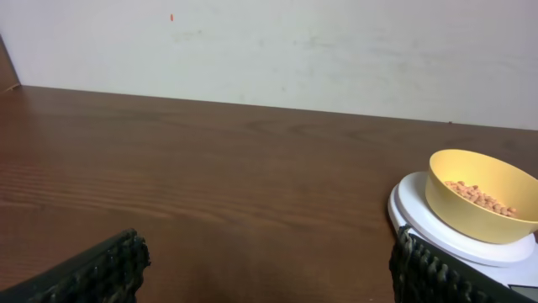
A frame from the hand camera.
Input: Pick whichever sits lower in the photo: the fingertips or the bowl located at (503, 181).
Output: The fingertips
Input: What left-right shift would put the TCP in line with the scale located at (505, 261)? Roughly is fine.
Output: Right by 0.22 m
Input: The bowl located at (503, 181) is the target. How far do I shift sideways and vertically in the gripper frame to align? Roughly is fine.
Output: Right by 0.27 m and down by 0.10 m
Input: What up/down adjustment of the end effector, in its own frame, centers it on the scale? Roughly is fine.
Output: Down by 0.13 m
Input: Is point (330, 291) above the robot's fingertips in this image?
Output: No
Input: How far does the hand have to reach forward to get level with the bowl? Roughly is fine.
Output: 0.20 m
